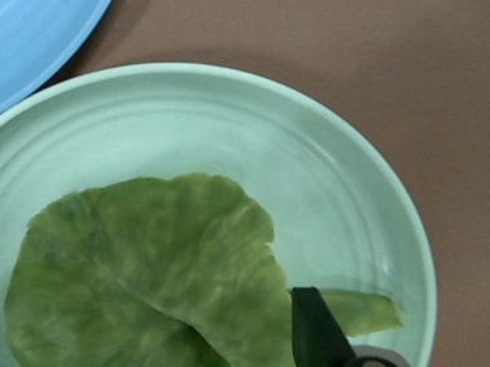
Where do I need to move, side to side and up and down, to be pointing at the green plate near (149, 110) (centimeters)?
0.1 centimeters right and 5.8 centimeters up.
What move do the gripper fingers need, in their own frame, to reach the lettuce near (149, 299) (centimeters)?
0.0 centimeters right, 1.1 centimeters down and 1.9 centimeters forward.
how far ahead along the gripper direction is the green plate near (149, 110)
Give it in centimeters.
2.2 centimeters.
